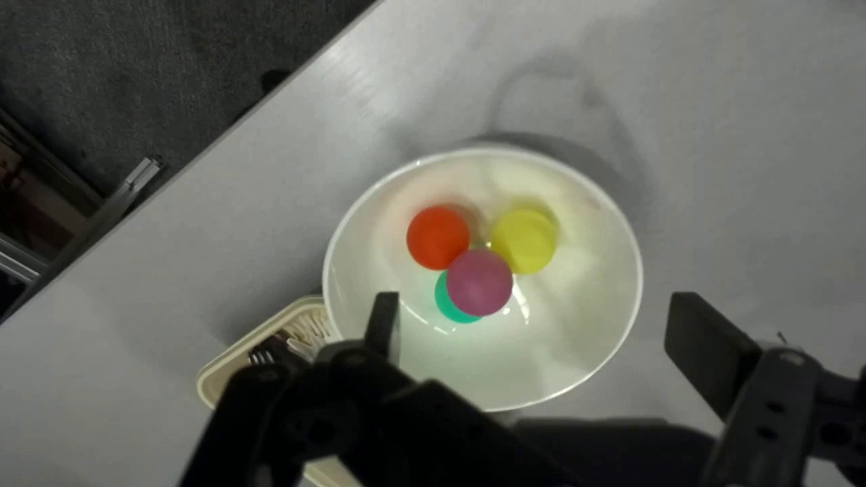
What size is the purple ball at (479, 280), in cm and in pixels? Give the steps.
Physical size ≈ 4.1 cm
Edge pixels: (479, 249), (479, 316)
Size in the image = 316 − 249 = 67 px
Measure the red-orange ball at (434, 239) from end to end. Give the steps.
Physical size ≈ 3.9 cm
Edge pixels: (414, 258), (460, 215)
Size in the image = √((460 − 414)² + (258 − 215)²) = 63 px
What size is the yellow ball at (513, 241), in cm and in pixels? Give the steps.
Physical size ≈ 4.0 cm
Edge pixels: (490, 241), (556, 241)
Size in the image = 556 − 490 = 66 px
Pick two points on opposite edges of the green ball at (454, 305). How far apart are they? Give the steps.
Physical size ≈ 3.4 cm
Edge pixels: (436, 281), (466, 322)
Size in the image = √((466 − 436)² + (322 − 281)²) = 51 px
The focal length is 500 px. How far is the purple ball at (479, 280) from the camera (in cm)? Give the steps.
Distance = focal length × physical size ÷ size in the image = 500 × 4.1 ÷ 67 = 30.6 cm
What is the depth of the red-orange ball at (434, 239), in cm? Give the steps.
Distance = focal length × physical size ÷ size in the image = 500 × 3.9 ÷ 63 = 31.0 cm
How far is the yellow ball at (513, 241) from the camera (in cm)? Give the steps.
Distance = focal length × physical size ÷ size in the image = 500 × 4.0 ÷ 66 = 30.3 cm
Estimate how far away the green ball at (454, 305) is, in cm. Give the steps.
Distance = focal length × physical size ÷ size in the image = 500 × 3.4 ÷ 51 = 33.3 cm
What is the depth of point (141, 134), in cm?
115.7
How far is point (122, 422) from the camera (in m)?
0.476
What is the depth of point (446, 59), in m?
0.292
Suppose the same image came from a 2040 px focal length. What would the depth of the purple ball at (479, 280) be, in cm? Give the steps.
Distance = focal length × physical size ÷ size in the image = 2040 × 4.1 ÷ 67 = 124.8 cm
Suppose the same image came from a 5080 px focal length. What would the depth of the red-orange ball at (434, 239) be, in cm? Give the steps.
Distance = focal length × physical size ÷ size in the image = 5080 × 3.9 ÷ 63 = 314.5 cm
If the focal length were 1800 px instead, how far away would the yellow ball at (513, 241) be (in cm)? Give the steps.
Distance = focal length × physical size ÷ size in the image = 1800 × 4.0 ÷ 66 = 109.1 cm
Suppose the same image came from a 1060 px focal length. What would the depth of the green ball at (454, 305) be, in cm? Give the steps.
Distance = focal length × physical size ÷ size in the image = 1060 × 3.4 ÷ 51 = 70.7 cm
